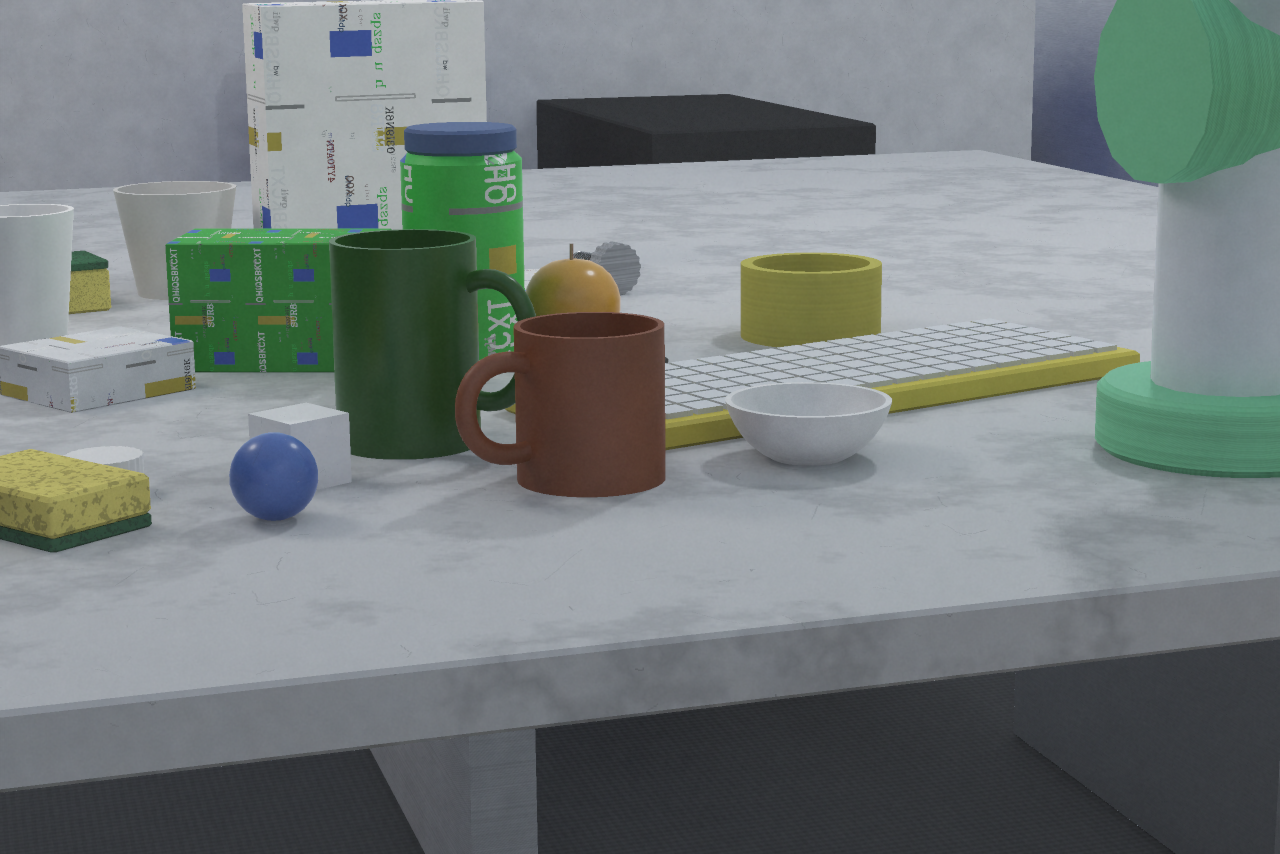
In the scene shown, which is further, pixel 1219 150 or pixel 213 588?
pixel 1219 150

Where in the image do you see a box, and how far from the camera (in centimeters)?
(254, 298), 130.9 centimeters

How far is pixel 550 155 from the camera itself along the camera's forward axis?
4215 mm

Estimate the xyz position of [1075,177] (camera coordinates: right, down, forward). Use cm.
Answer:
(45.6, -26.1, 228.4)

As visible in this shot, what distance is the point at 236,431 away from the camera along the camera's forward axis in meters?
1.17

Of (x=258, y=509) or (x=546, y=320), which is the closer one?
(x=258, y=509)

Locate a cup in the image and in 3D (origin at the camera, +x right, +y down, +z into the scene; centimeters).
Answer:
[167,223], at (-33.8, -14.5, 155.9)

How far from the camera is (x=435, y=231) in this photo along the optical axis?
3.747 feet

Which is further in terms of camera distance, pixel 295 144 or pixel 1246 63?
pixel 295 144

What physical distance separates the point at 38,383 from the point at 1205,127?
650 mm

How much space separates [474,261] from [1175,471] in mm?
363

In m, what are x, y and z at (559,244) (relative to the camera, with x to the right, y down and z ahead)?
(-0.068, -0.154, 1.839)

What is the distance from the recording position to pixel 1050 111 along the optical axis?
3.04m

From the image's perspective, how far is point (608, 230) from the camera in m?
1.92

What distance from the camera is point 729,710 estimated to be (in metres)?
3.41

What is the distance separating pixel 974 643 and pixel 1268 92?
0.33 m

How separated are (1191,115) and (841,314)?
15.22 inches

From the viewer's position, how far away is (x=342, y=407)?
1.11 m

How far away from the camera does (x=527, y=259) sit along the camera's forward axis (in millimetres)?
1758
